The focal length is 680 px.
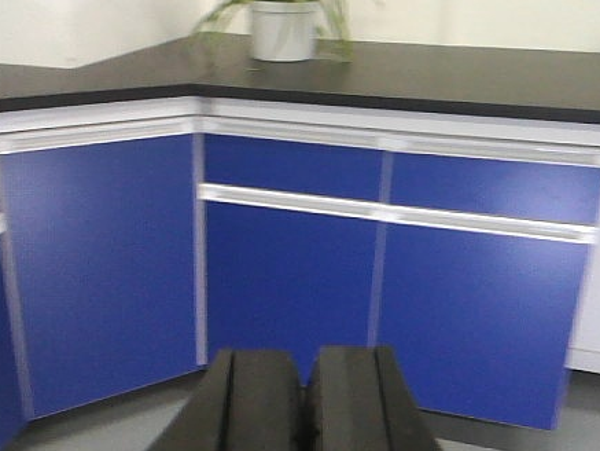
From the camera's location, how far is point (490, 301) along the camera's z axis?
1329 mm

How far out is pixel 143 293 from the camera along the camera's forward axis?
1.443 m

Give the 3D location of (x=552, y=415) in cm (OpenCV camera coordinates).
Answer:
(51.3, 38.6, 138.3)

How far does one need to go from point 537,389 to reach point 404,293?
12.94 inches

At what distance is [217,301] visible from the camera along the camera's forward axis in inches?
59.37

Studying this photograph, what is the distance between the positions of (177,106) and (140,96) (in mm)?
84

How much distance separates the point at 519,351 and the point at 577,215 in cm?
30.4

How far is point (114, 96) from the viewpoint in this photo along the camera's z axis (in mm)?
1234

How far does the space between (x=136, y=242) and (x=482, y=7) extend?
42.30 inches

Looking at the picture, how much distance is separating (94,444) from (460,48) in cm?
130.2

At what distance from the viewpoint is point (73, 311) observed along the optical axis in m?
1.377

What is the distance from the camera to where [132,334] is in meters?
1.469

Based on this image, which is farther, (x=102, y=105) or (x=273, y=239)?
(x=273, y=239)

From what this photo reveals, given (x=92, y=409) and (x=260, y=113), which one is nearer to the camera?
(x=260, y=113)

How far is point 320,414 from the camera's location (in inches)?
3.69

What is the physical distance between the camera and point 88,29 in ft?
4.697

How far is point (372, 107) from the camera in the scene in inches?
48.24

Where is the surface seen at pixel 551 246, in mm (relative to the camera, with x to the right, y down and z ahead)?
(466, 40, 1257)

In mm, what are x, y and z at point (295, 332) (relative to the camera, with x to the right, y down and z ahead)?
(-8, 232, 1478)

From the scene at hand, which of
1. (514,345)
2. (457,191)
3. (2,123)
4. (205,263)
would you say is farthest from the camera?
(205,263)

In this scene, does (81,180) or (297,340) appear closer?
(81,180)

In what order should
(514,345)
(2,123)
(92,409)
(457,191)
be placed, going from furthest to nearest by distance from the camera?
(92,409)
(514,345)
(457,191)
(2,123)

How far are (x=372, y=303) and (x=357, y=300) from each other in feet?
0.104
